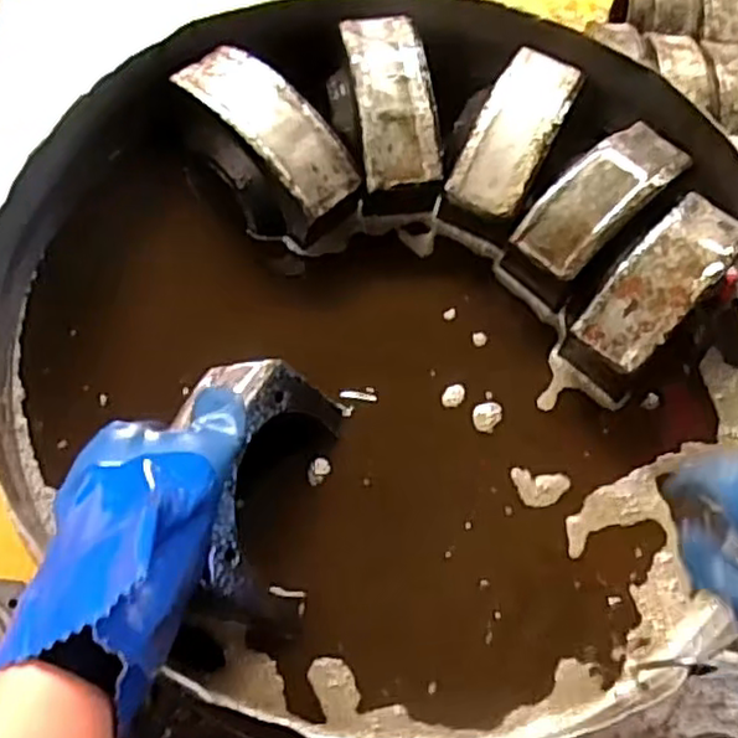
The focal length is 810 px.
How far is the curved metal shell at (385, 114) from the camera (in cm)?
66.6
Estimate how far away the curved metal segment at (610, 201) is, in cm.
63.8
